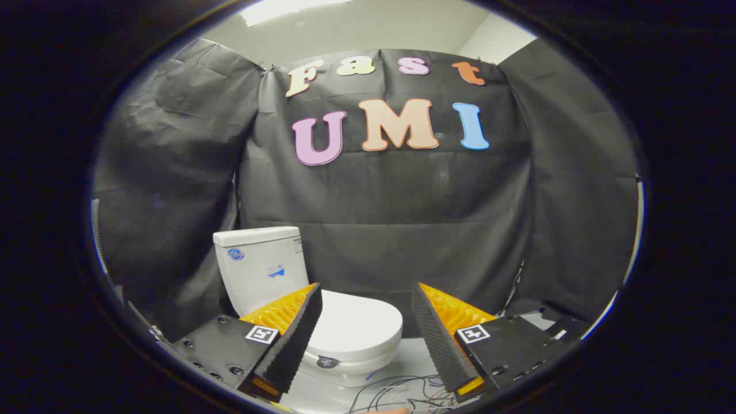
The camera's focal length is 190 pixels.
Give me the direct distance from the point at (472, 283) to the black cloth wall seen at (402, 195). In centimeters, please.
60.4cm

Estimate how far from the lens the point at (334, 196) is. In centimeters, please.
Depth: 84.7cm.

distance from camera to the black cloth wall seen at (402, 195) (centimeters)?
Its depth is about 80.2cm.

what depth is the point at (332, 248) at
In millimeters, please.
Close to 857mm.

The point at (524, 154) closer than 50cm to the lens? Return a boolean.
false

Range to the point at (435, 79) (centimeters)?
71.7cm, roughly.

